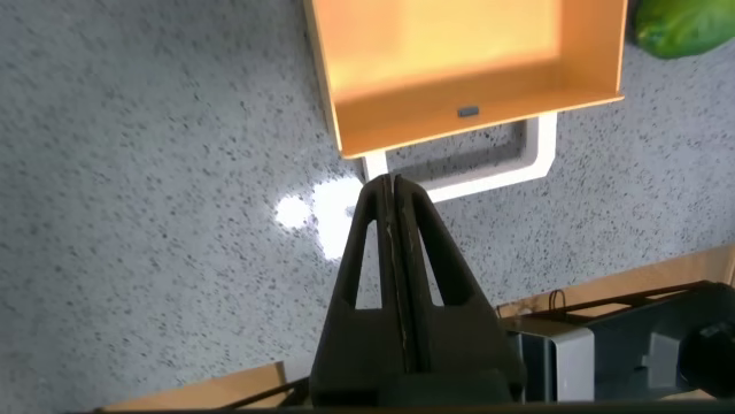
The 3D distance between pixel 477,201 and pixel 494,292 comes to 3.9 inches.
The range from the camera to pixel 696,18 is 9.9 inches.
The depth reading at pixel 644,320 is 17.7 inches.
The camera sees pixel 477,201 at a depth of 12.7 inches.
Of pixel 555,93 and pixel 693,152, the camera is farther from pixel 693,152.
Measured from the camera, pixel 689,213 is 14.9 inches away.
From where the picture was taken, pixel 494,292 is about 14.1 inches away.
